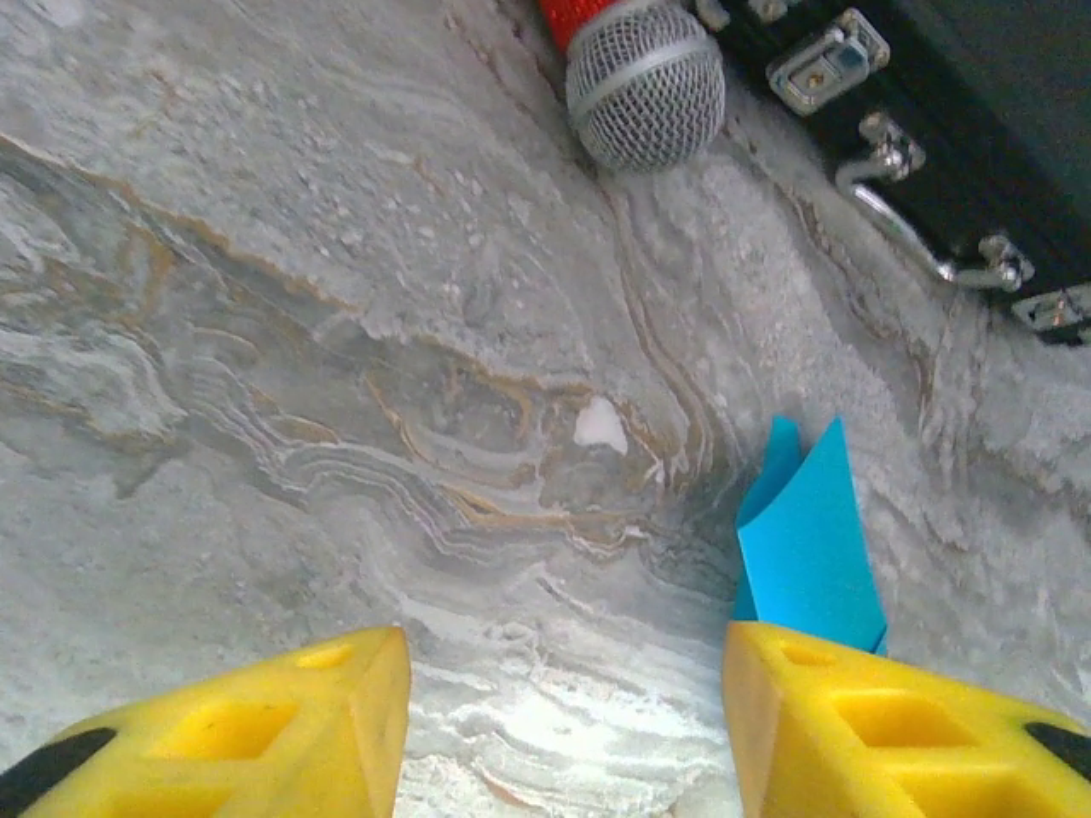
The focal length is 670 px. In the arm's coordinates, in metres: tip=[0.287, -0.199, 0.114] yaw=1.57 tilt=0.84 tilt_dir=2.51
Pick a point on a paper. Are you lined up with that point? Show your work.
Paper: at (810, 546)
Where the gripper would land if it went straight down: (357, 606)
Offset right in the picture ≈ 0.157 m
Offset up in the picture ≈ 0.015 m
Picture right, in the arm's axes = (cos(yaw), sin(yaw)) = (cos(1.57), sin(1.57)) = (0.001, 1.000)
Picture up, in the arm's axes = (-sin(yaw), cos(yaw)) = (-1.000, 0.001)
Move = offset right * picture right + offset up * picture up = 0.157 * (0.001, 1.000) + 0.015 * (-1.000, 0.001) = (-0.015, 0.157) m
Target = tip + move = (0.287, -0.199) + (-0.015, 0.157) = (0.272, -0.042) m
Length of the move = sqrt((-0.015)^2 + 0.157^2) = 0.158 m
Lined up (within 0.02 m)? 0.158 >= 0.02, so no
